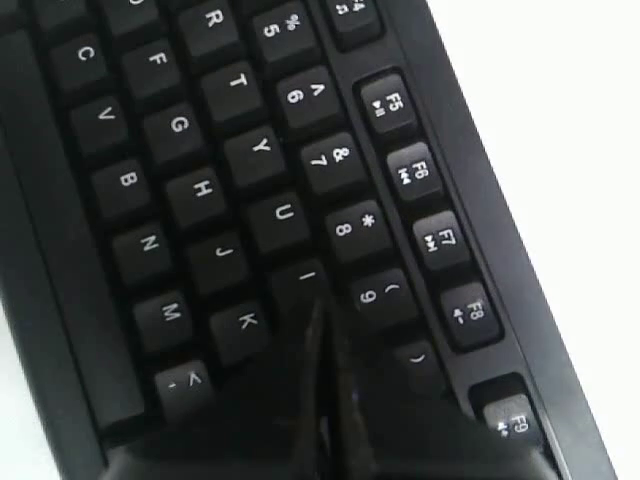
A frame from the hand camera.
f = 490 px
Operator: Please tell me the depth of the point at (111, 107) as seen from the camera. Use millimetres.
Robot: 139 mm.
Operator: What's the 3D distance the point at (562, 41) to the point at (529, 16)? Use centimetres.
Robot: 1.2 cm.
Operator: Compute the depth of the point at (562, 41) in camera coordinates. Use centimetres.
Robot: 14.7 cm.
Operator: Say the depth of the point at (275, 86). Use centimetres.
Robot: 13.4 cm.
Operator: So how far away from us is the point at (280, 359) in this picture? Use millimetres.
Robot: 85 mm.
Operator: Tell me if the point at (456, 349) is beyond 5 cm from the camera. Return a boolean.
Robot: True
